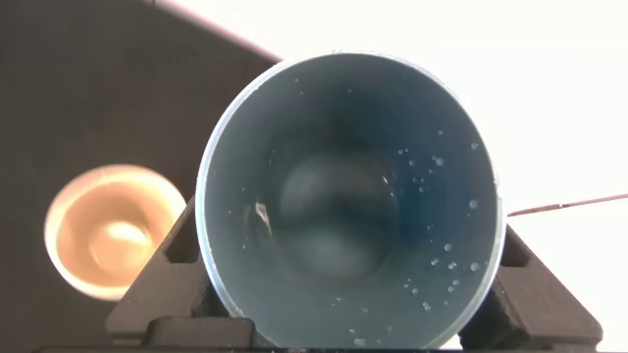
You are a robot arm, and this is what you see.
Query: What's the depth to the cream-beige cup seen at [112, 240]?
Result: Roughly 26.9 centimetres.
Query: Where along the depth axis is pixel [173, 115], counting from the camera?
Result: Roughly 33.6 centimetres.
Query: Find the depth of pixel [63, 261].
Result: Roughly 18.1 centimetres.
